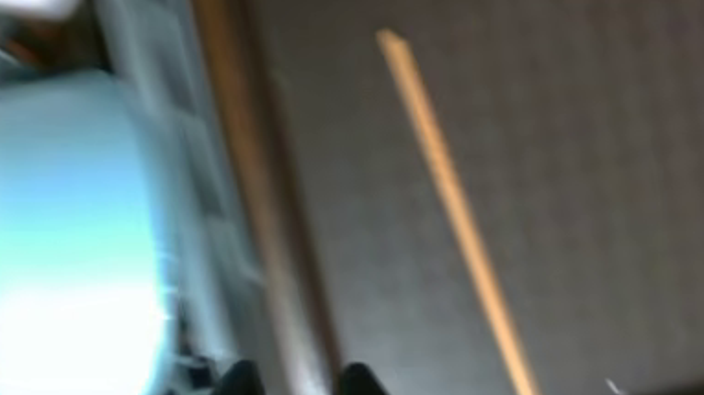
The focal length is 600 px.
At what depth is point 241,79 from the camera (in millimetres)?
269

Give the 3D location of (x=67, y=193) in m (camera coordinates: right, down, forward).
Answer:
(-0.081, -0.001, 0.162)

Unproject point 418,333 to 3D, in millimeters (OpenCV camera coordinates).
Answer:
(31, 66, 295)

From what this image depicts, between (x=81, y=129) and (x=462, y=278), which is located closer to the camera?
(x=81, y=129)

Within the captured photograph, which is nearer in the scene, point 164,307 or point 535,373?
point 164,307

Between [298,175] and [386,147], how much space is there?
43mm

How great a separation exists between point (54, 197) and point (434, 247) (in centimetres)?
17.9

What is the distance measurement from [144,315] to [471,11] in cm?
20.1

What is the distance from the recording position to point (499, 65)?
0.930ft

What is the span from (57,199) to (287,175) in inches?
5.07

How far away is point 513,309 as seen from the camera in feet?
0.98

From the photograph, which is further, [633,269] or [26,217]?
[633,269]

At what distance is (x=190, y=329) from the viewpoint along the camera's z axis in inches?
7.17

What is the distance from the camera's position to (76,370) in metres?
0.17

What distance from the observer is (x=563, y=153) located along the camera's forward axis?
0.955ft

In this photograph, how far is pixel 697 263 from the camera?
30.4 cm

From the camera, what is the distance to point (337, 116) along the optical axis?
0.28m

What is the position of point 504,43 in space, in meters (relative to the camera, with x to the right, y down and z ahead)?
(0.070, -0.072, 0.282)

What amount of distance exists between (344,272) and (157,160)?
0.14 metres

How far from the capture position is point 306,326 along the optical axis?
0.29 metres

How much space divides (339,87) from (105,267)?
0.15m
